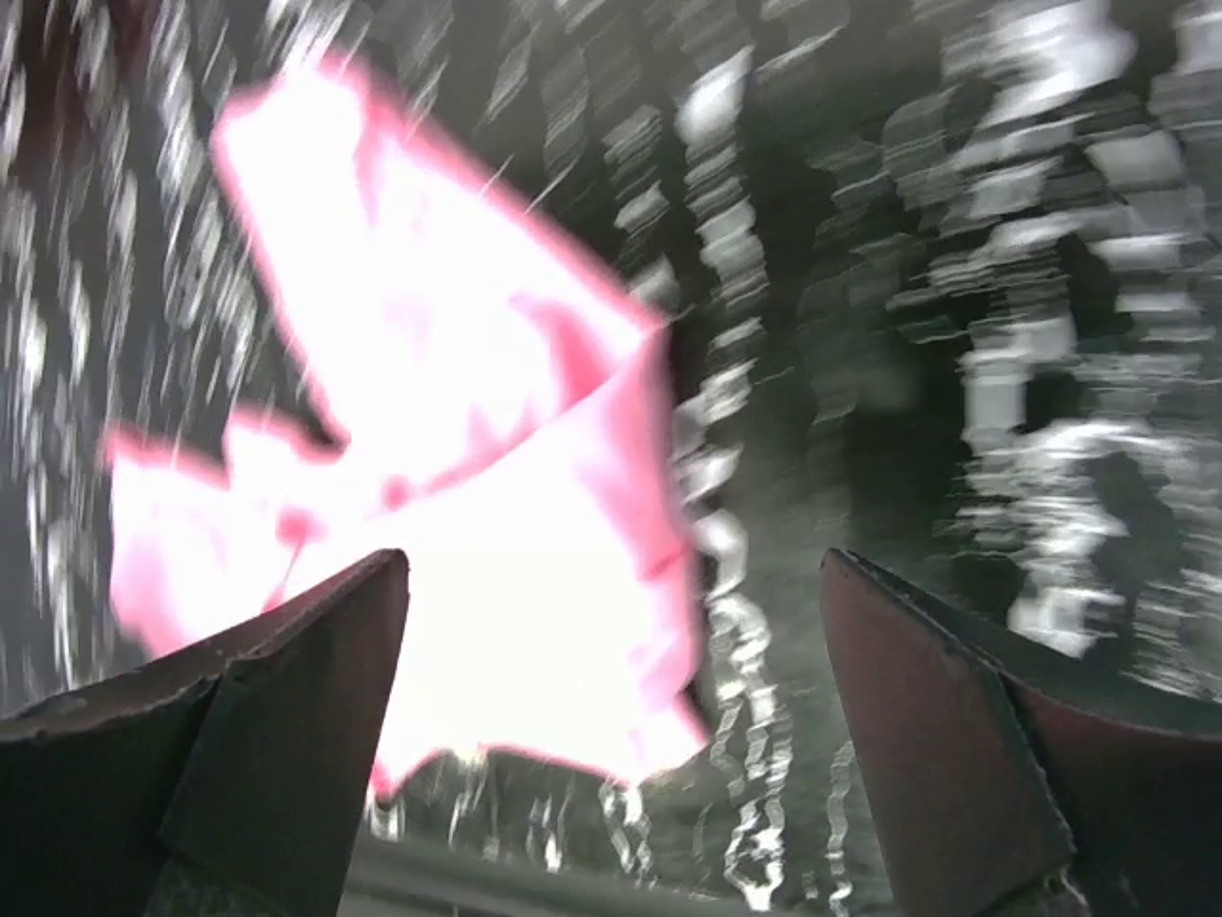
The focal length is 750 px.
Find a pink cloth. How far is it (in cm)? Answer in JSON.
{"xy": [485, 371], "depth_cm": 32.9}
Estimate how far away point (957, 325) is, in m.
0.282
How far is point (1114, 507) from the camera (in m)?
0.267
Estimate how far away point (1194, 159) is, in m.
0.248
